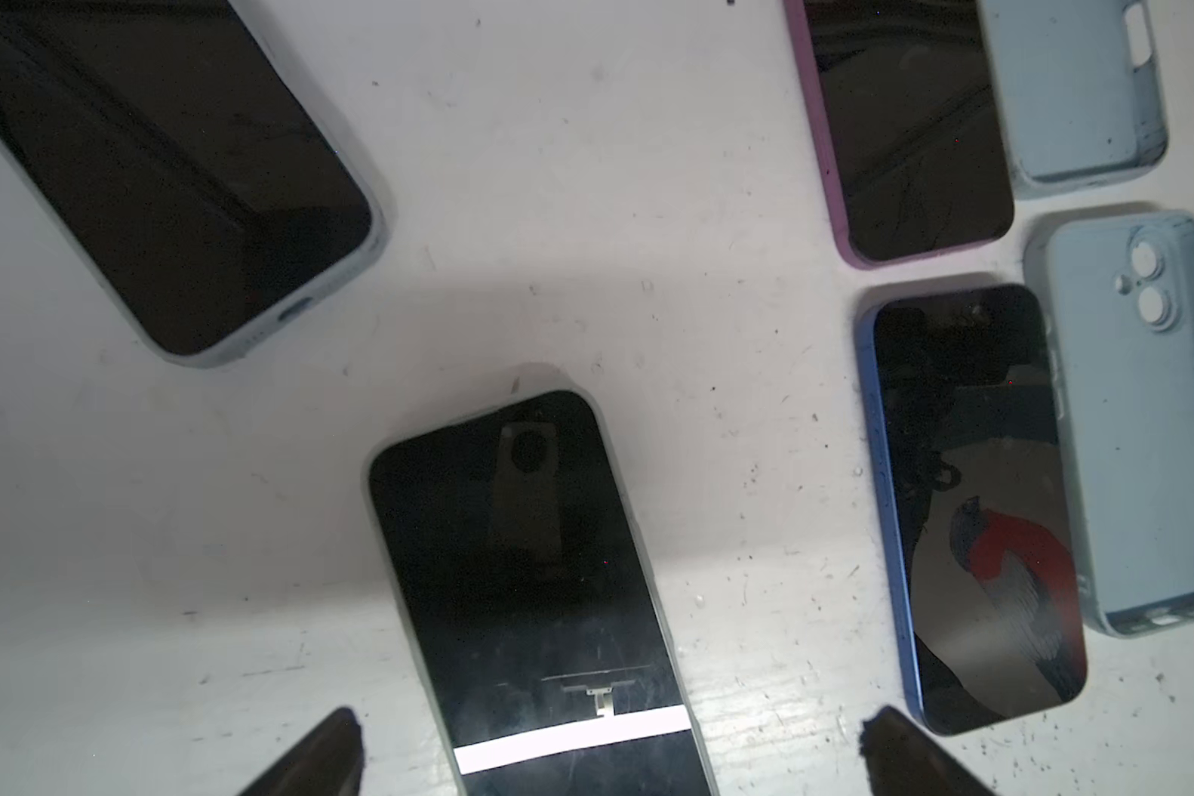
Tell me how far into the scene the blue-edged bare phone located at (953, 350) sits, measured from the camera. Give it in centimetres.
18.3

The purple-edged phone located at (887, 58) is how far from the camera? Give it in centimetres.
18.4

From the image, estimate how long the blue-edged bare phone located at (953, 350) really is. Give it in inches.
5.7

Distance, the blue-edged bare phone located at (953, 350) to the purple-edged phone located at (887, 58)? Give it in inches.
4.0

